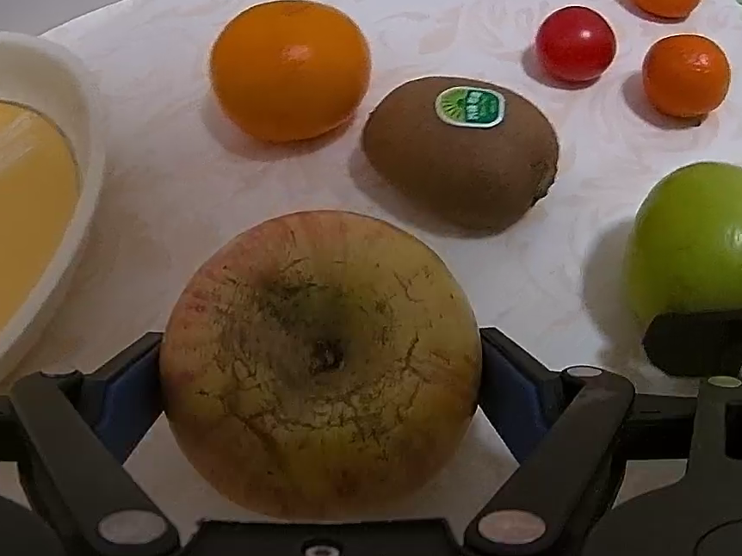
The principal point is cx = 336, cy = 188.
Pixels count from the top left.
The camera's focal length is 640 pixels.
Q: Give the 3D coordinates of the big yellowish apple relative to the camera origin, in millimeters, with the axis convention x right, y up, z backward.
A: (-1, -30, -119)
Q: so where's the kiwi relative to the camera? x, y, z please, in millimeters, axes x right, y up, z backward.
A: (42, 14, -184)
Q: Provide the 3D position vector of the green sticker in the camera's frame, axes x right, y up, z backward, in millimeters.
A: (45, 27, -189)
